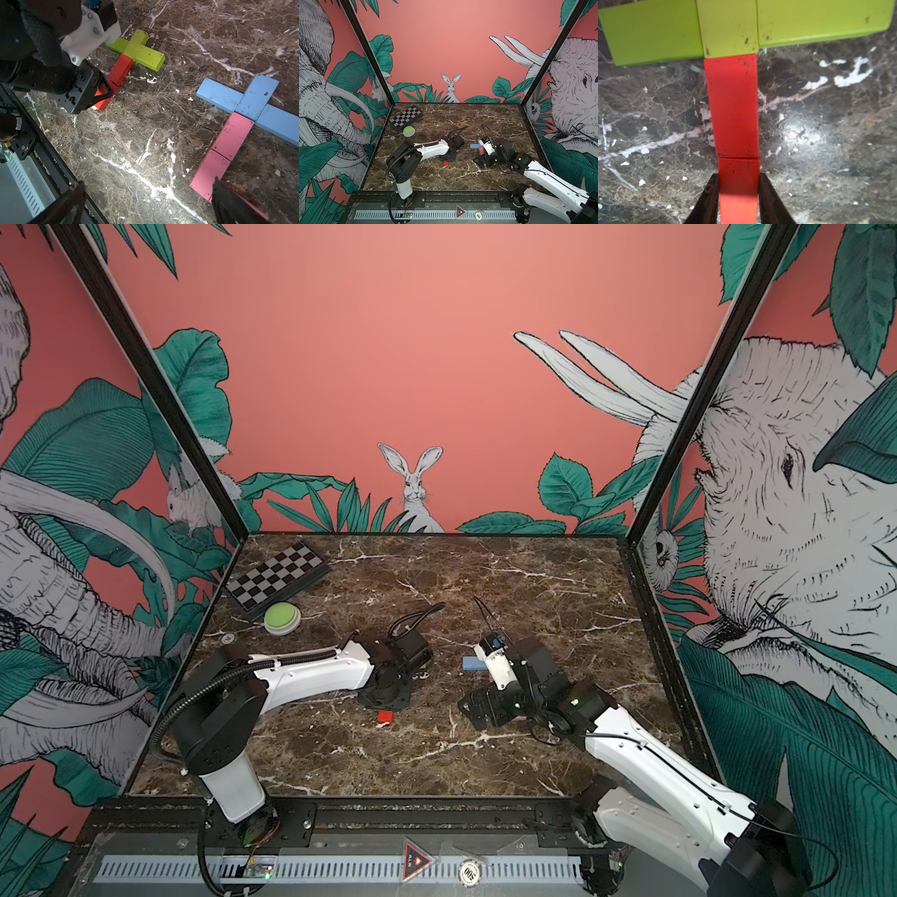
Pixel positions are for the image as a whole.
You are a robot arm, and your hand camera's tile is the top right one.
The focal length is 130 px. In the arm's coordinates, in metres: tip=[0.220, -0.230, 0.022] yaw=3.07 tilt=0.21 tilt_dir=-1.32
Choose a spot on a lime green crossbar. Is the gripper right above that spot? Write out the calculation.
Lime green crossbar: pixel (729, 27)
Spot straight below the gripper: (738, 179)
Error right in the image ≈ -0.004 m
Error up in the image ≈ 0.094 m
Image right, in the arm's axes = (cos(yaw), sin(yaw)) = (cos(3.07), sin(3.07)) = (-0.997, 0.072)
Image up, in the arm's axes = (-sin(yaw), cos(yaw)) = (-0.072, -0.997)
Move = error right × image right + error up × image up = -0.004 × (-0.997, 0.072) + 0.094 × (-0.072, -0.997) = (-0.003, -0.094) m
Target = tip + move = (0.220, -0.230) + (-0.003, -0.094) = (0.217, -0.324) m
Distance to move = √((-0.003)² + (-0.094)²) = 0.094 m
Lined up (within 0.02 m)? 0.094 ≥ 0.02, so no
